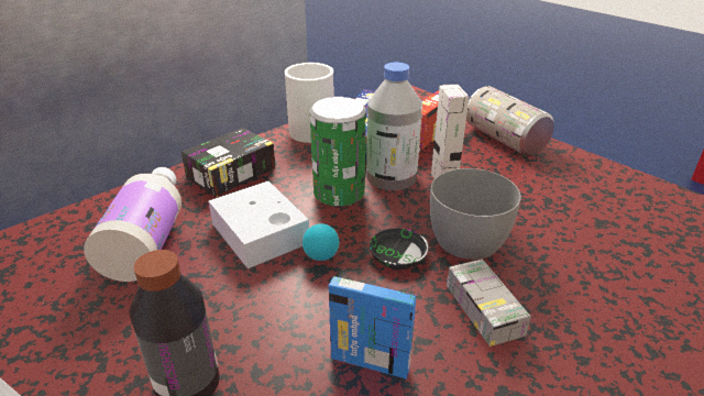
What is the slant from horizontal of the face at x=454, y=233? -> 83 degrees
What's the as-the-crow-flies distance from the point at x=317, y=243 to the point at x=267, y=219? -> 0.07 m
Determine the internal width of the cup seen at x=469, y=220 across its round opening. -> 0.09 m
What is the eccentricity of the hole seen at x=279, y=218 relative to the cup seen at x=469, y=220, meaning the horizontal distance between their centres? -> 0.21 m
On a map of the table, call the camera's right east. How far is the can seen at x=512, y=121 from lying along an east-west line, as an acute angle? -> 59 degrees
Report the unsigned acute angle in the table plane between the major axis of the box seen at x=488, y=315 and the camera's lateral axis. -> 71 degrees
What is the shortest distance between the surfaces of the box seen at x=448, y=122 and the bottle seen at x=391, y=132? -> 0.02 m
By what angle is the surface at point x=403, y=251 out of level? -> 0 degrees
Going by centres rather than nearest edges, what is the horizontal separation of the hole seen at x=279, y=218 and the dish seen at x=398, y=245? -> 0.13 m
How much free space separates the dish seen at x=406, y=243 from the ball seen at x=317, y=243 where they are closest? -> 0.03 m
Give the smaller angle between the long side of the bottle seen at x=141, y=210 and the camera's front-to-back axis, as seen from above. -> 1 degree
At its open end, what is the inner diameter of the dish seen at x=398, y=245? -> 0.06 m
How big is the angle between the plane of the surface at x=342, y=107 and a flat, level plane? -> 0 degrees
